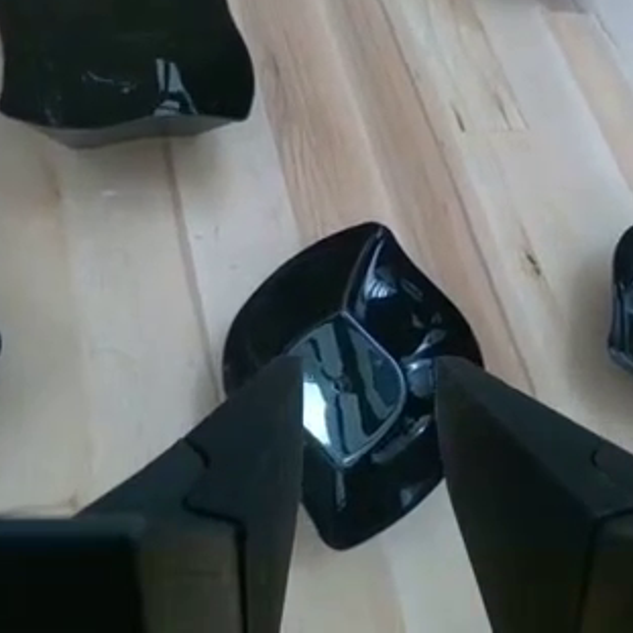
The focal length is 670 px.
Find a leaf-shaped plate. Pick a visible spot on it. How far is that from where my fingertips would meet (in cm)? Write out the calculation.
Where the fingertips would meet: at (371, 382), depth ≈ 10.9 cm
Leaf-shaped plate: at (349, 340), depth ≈ 22.2 cm
Forward = object depth - fingertip depth = 22.2 - 10.9 = 11.3 cm
Right of the fingertips ≈ 0.3 cm
Down from the fingertips ≈ 0.5 cm
Distance = sqrt(forward^2 + right^2 + down^2) = sqrt(11.3^2 + 0.3^2 + 0.5^2) = 11.3 cm
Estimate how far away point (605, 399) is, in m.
0.271
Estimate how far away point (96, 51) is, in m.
0.240
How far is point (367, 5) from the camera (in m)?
0.323
